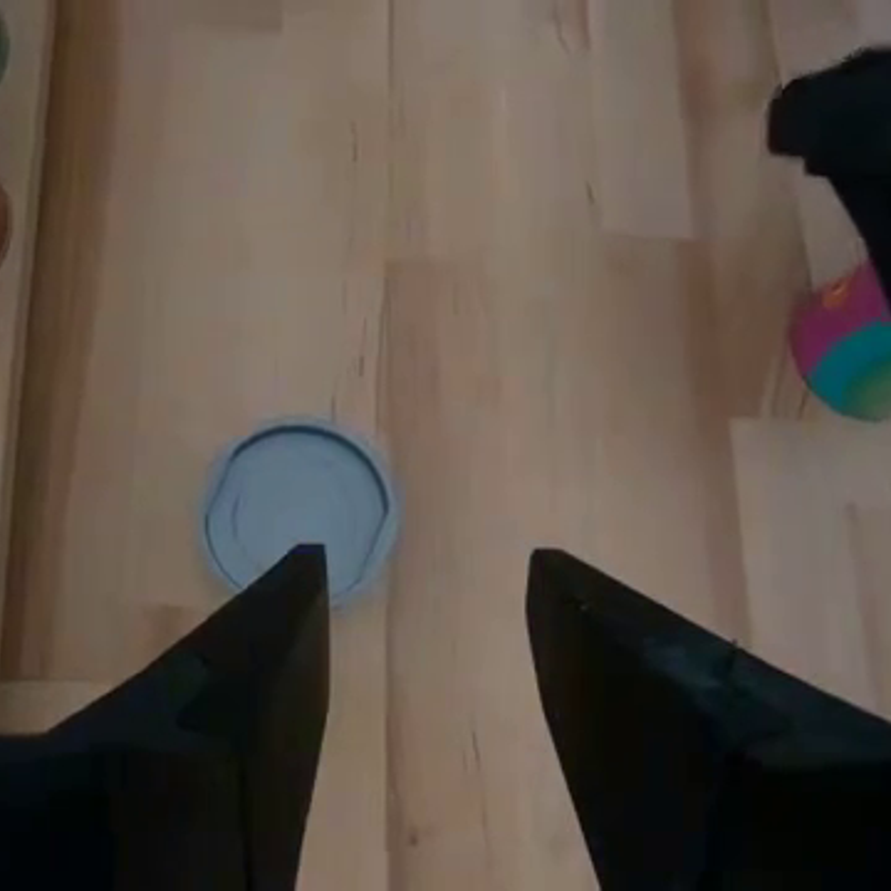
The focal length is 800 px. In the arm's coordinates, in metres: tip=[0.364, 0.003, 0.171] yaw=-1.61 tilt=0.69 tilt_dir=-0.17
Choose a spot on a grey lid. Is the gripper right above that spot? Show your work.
Grey lid: at (298, 491)
Spot straight below the gripper: (353, 676)
Gap right in the image ≈ -0.020 m
Gap up in the image ≈ 0.055 m
Image right, in the arm's axes = (cos(yaw), sin(yaw)) = (cos(-1.61), sin(-1.61)) = (-0.039, -0.999)
Image up, in the arm's axes = (-sin(yaw), cos(yaw)) = (0.999, -0.039)
Move = gap right × image right + gap up × image up = -0.020 × (-0.039, -0.999) + 0.055 × (0.999, -0.039) = (0.056, 0.018) m
Goal = tip + move = (0.364, 0.003) + (0.056, 0.018) = (0.420, 0.021) m
Distance to move = √(0.056² + 0.018²) = 0.059 m
Lined up (within 0.02 m)? 0.059 ≥ 0.02, so no
